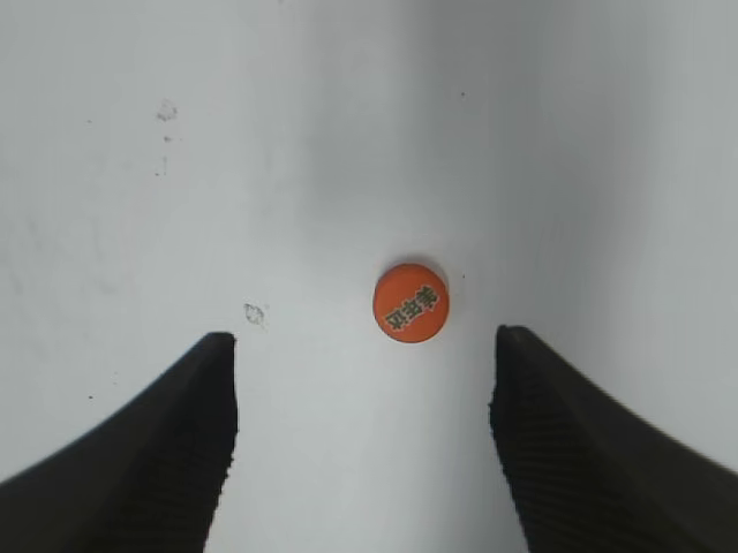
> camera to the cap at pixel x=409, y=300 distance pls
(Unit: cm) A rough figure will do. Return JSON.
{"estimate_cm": 21}
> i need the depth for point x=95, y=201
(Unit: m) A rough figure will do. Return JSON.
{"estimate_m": 0.23}
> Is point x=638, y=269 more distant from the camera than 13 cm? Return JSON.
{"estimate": true}
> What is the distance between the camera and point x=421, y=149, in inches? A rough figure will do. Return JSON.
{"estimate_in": 8}
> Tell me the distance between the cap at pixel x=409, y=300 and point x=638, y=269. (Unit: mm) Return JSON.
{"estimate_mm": 87}
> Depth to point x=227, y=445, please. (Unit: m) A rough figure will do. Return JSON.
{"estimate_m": 0.11}
